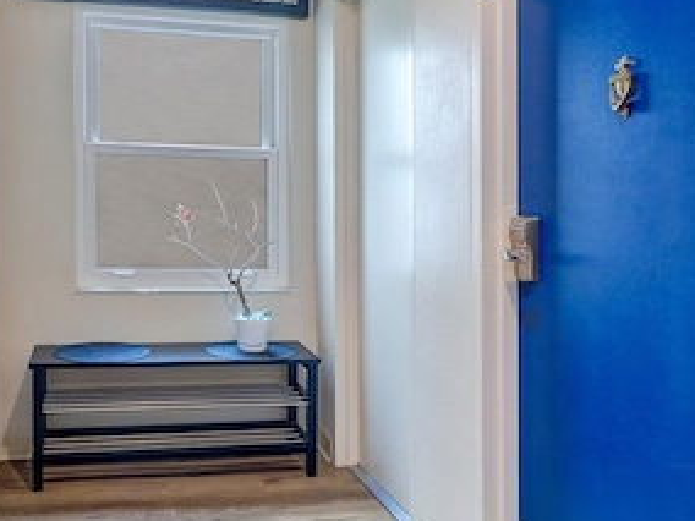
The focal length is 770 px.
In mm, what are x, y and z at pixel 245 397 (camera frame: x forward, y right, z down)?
(3328, -443, 581)

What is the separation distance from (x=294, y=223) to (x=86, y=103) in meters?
1.11

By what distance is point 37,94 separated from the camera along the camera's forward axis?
3296 mm

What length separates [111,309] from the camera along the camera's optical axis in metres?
3.47

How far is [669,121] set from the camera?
1544 millimetres

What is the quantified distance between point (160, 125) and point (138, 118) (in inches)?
4.2

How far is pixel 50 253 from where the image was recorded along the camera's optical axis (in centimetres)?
338

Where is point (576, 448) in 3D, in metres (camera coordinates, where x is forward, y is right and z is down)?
(1.91, 0.54, 0.44)

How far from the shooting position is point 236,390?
3.44m

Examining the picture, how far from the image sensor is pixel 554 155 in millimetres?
1921

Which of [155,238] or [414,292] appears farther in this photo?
[155,238]

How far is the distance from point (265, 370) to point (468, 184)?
184 cm

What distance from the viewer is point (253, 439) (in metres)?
3.41

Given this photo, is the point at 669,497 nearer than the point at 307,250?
Yes

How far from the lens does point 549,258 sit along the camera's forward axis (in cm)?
197

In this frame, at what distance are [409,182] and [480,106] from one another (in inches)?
29.8

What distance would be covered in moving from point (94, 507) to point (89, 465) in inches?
17.9

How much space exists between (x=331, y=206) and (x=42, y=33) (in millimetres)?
1506

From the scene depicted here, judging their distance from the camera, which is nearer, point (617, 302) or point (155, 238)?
point (617, 302)

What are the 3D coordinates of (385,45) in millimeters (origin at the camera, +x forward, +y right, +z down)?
(2988, 147, -858)

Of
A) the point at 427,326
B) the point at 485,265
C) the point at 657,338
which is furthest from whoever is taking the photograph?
the point at 427,326

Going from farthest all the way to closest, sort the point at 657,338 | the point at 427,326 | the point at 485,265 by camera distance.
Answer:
the point at 427,326, the point at 485,265, the point at 657,338

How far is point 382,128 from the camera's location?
3.05m
